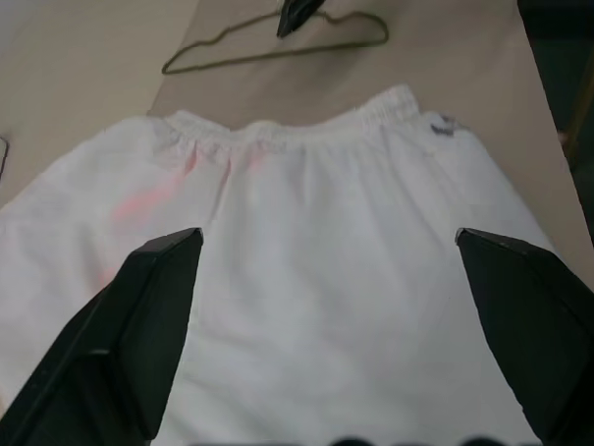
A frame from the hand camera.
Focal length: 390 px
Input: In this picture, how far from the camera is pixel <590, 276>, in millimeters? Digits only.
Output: 207
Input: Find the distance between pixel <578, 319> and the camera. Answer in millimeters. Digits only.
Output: 63
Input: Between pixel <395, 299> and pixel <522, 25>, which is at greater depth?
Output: pixel <522, 25>
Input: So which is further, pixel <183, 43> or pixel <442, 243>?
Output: pixel <183, 43>
